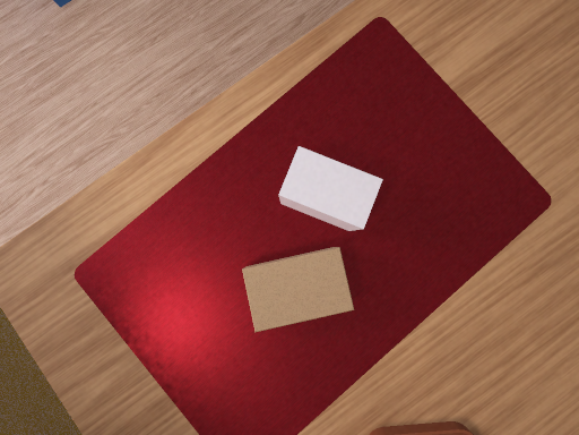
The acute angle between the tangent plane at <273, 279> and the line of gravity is 90°.
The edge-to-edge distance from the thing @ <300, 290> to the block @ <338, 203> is 2.1 centimetres.
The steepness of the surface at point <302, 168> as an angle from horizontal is 0°.
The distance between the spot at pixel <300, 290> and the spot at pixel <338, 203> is 9.4 centimetres.
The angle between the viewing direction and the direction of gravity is 4°.
